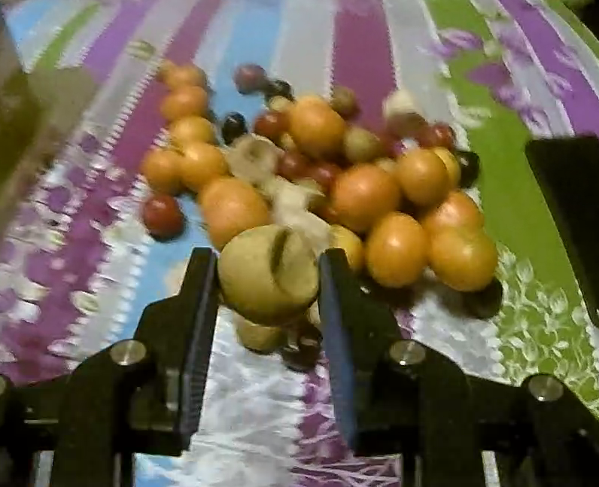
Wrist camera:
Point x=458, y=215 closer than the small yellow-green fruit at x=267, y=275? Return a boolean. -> False
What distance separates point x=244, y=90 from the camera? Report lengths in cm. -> 41.5
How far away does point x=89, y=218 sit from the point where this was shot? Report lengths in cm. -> 32.5
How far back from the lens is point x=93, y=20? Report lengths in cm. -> 55.1
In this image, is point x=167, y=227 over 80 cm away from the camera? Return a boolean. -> False
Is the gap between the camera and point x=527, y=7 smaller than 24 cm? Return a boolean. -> False
